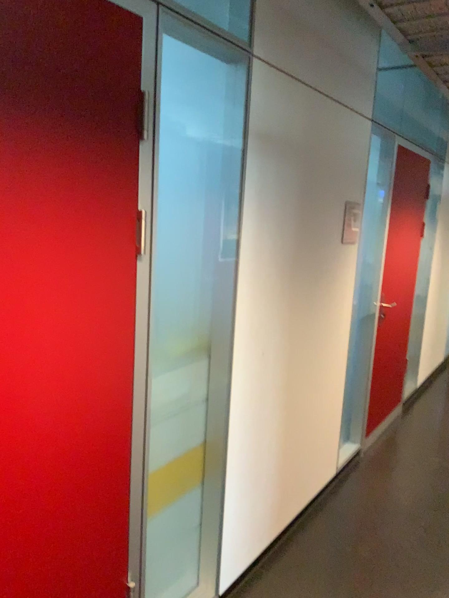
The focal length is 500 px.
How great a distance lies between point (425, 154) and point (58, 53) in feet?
11.7

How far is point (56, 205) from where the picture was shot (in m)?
1.13

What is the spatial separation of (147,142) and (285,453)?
1697 millimetres

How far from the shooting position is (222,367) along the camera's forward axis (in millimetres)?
1896

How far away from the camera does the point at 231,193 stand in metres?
1.77

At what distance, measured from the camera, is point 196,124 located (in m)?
1.76

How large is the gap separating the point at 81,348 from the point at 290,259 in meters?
1.15

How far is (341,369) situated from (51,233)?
7.19ft

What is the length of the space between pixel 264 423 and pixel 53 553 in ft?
3.68

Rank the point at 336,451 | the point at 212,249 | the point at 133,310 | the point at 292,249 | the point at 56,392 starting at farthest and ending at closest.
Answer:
the point at 336,451, the point at 292,249, the point at 212,249, the point at 133,310, the point at 56,392

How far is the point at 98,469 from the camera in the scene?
1.38 m

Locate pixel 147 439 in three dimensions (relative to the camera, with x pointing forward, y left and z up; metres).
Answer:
(1.62, 0.25, -0.48)

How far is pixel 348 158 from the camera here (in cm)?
260

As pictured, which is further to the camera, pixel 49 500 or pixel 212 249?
pixel 212 249

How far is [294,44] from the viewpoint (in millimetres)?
1951

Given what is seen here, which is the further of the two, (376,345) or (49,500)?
(376,345)

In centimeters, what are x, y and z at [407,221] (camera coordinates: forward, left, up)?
(378, -139, 53)

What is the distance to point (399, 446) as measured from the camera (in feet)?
11.8

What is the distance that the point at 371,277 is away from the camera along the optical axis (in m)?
3.25

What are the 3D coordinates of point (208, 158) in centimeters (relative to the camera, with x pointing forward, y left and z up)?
(182, 6, 49)

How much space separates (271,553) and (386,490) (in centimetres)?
95

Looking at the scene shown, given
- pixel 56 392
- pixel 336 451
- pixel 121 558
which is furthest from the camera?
pixel 336 451

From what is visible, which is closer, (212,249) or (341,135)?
(212,249)
